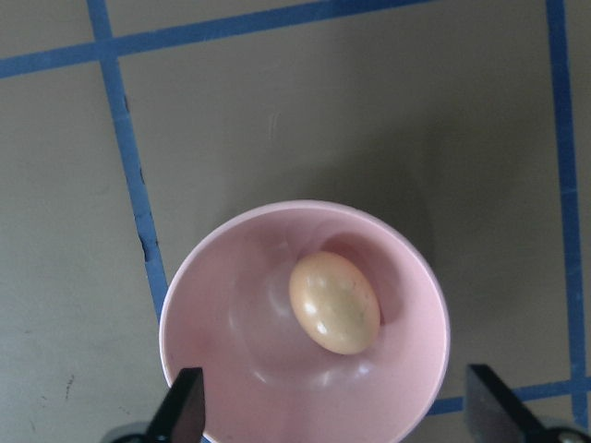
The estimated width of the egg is 41 millimeters.
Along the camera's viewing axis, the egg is 212 millimeters out.
